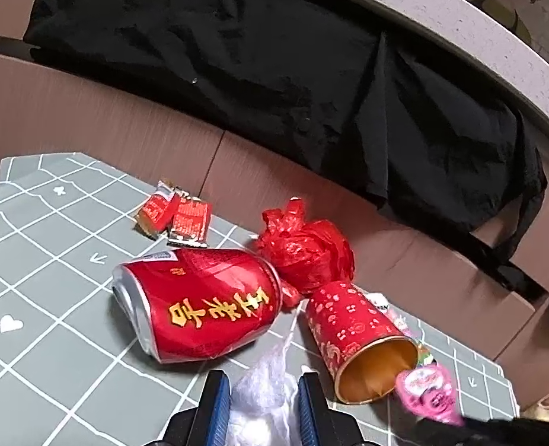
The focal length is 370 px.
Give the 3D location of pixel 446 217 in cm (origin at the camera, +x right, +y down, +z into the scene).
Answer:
(18.2, -1.1, 35.7)

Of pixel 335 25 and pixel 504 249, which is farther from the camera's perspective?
pixel 504 249

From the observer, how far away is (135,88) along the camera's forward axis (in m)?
0.383

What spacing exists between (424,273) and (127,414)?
34.6cm

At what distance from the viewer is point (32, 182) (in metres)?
0.311

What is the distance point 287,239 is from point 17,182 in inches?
10.77

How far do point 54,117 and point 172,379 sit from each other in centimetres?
39.5

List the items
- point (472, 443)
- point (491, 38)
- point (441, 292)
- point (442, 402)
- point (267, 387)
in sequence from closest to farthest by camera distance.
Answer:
point (267, 387), point (472, 443), point (442, 402), point (491, 38), point (441, 292)

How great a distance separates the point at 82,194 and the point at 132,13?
8.39 inches

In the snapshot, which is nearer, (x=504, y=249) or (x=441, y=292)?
(x=504, y=249)

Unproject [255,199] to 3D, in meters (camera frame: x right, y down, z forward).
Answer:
(-0.021, -0.026, 0.403)

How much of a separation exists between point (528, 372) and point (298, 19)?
54.2cm

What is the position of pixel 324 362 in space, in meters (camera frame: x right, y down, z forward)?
(0.040, 0.109, 0.270)

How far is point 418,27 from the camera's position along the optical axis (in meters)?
0.299

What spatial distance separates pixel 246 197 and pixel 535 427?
35.5cm

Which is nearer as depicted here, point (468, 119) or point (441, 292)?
point (468, 119)

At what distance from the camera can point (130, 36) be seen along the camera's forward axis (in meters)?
0.347

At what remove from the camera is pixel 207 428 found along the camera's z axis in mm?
79

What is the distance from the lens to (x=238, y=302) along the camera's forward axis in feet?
0.727

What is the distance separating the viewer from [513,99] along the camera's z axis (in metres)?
0.307

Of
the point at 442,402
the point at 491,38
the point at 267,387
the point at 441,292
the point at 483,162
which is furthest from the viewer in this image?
the point at 441,292

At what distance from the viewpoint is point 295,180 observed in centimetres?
39.0

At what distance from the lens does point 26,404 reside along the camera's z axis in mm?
137
